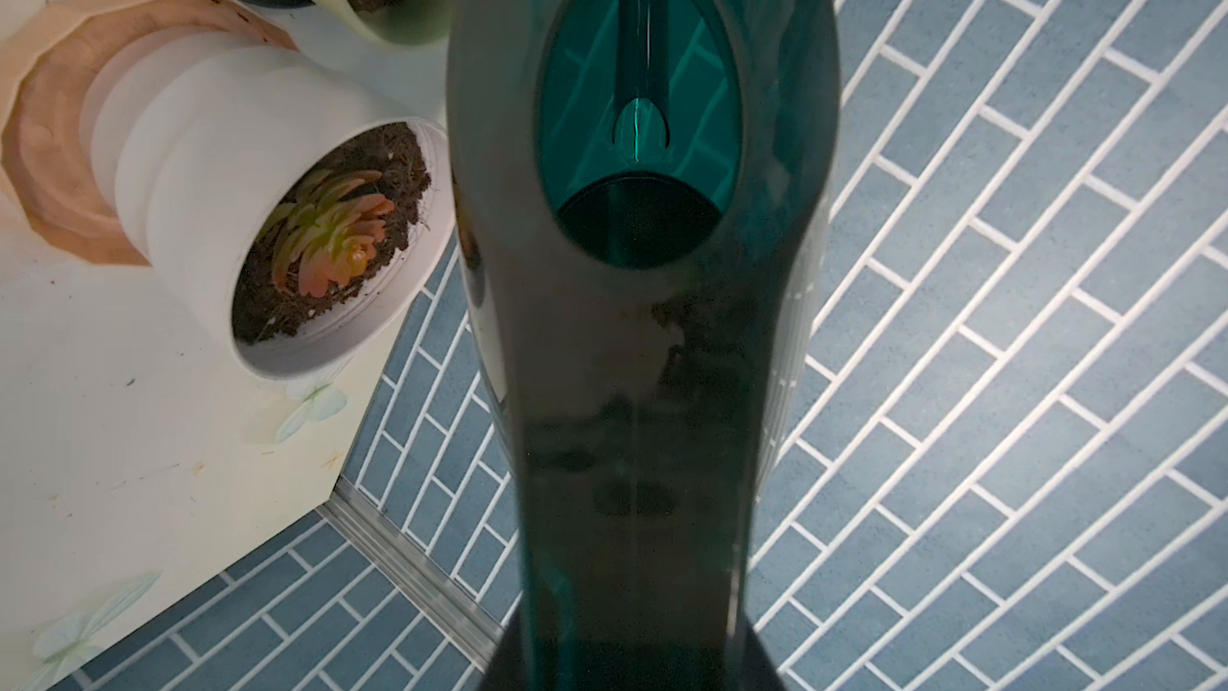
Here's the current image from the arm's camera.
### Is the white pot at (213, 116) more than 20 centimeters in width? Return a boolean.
false

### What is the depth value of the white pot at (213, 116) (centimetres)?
21.0 centimeters

